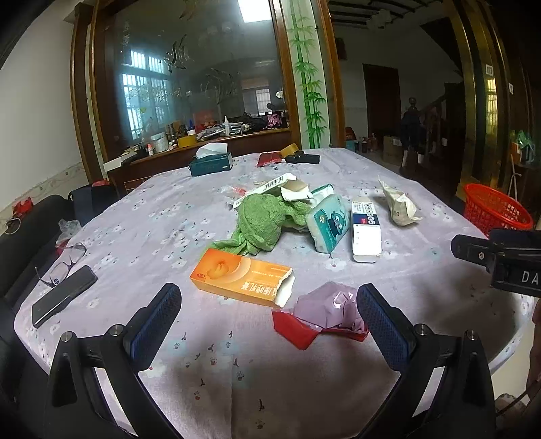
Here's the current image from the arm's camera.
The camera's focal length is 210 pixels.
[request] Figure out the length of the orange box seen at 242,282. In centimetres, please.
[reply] 10.7 cm.
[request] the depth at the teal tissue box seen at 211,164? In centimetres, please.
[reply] 67.8 cm.
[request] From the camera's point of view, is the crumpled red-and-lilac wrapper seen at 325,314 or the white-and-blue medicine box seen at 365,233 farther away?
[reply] The white-and-blue medicine box.
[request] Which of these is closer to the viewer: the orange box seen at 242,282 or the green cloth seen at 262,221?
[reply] The orange box.
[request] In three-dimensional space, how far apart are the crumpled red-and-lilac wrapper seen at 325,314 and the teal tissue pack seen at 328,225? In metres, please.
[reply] 0.128 m.
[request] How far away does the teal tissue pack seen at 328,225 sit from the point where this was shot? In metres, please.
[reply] 0.245 m.
